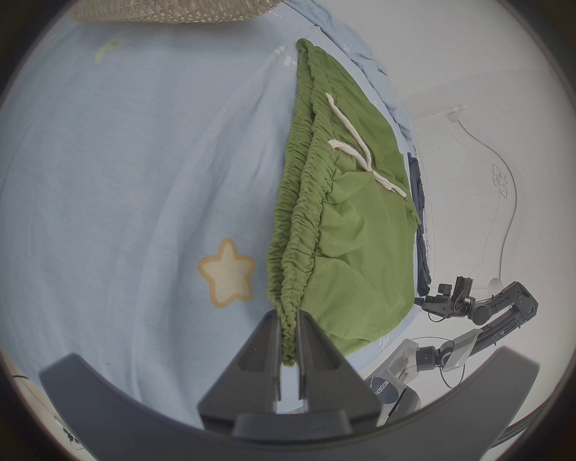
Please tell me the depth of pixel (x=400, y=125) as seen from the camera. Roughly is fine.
608 mm.

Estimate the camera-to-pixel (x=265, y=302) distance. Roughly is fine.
99 mm.

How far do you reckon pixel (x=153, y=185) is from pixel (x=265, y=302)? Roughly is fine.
96 mm.

